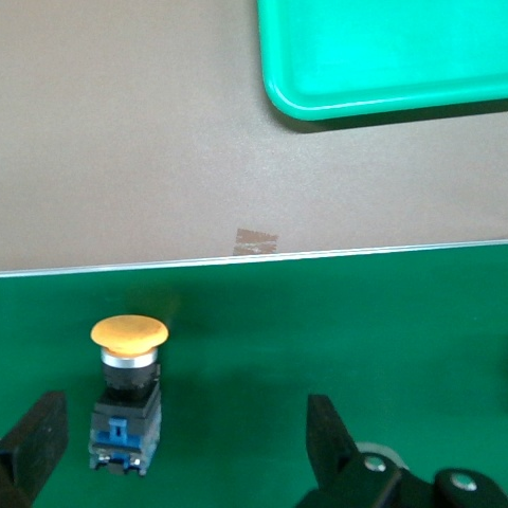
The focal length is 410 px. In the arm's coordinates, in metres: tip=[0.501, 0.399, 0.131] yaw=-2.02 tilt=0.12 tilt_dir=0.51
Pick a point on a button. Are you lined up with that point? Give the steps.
Button: pixel (128, 397)
Going straight down, the gripper lands at: (208, 356)
Gap right in the image ≈ -0.038 m
Gap up in the image ≈ -0.013 m
Image right, in the arm's axes = (cos(yaw), sin(yaw)) = (cos(-2.02), sin(-2.02)) = (-0.434, -0.901)
Image up, in the arm's axes = (-sin(yaw), cos(yaw)) = (0.901, -0.434)
Move = gap right · image right + gap up · image up = -0.038 · (-0.434, -0.901) + (-0.013) · (0.901, -0.434) = (0.005, 0.040) m
Goal = tip + move = (0.501, 0.399) + (0.005, 0.040) = (0.506, 0.439) m
Length of the move = √(0.005² + 0.040²) = 0.040 m
Lined up (within 0.02 m)? 0.040 ≥ 0.02, so no
